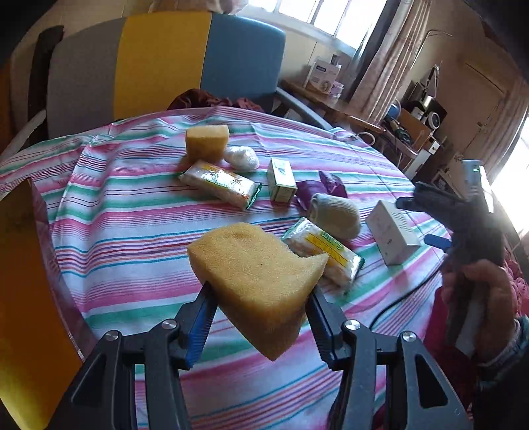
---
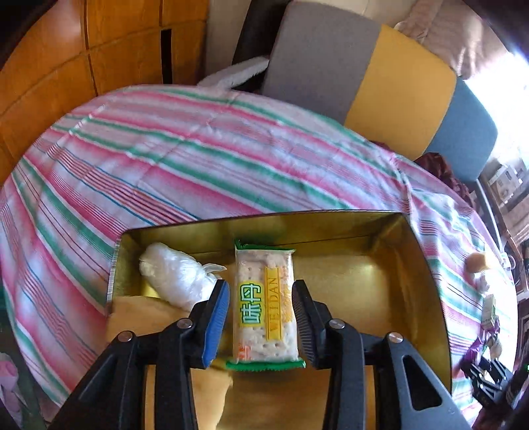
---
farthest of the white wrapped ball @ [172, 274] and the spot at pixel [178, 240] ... the spot at pixel [178, 240]
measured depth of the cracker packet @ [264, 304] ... 5.9 in
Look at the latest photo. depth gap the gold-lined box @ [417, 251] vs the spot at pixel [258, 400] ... 1.5 in
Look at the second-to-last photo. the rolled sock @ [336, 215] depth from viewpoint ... 9.8 in
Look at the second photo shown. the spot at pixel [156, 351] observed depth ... 2.5 in
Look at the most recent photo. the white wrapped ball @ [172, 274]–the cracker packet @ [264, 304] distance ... 2.9 in
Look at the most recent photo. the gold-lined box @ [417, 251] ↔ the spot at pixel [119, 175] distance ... 14.7 in
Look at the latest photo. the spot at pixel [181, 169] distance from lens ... 9.3 in
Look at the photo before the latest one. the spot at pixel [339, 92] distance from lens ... 45.3 in
